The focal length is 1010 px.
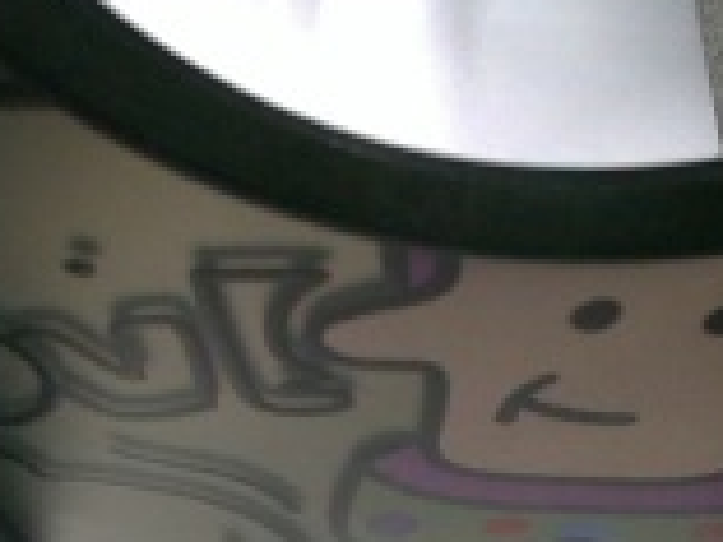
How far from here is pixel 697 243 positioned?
1.75 inches

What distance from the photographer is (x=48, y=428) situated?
64 mm

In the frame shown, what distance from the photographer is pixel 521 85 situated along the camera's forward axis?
22.9 cm

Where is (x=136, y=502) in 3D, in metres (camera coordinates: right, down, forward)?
(-0.016, 0.017, 0.072)

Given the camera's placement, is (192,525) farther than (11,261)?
Yes

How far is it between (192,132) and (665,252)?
0.070 feet

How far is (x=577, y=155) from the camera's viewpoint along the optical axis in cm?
22.0

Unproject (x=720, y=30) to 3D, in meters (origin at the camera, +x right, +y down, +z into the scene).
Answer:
(0.425, -0.285, 1.203)

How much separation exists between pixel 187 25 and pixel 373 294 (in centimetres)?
19.5

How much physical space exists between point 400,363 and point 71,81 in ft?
0.076

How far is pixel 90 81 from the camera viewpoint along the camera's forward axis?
40mm

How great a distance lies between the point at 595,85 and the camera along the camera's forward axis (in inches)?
9.11

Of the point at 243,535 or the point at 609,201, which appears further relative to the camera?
the point at 243,535

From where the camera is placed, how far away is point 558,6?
0.243 m

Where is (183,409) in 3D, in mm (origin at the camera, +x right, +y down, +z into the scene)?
(-11, 8, 60)

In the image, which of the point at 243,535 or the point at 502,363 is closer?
the point at 502,363

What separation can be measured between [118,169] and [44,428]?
27mm

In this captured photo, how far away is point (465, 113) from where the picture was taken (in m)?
0.224

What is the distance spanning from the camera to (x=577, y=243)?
0.045 meters

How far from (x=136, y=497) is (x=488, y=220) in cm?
3.9
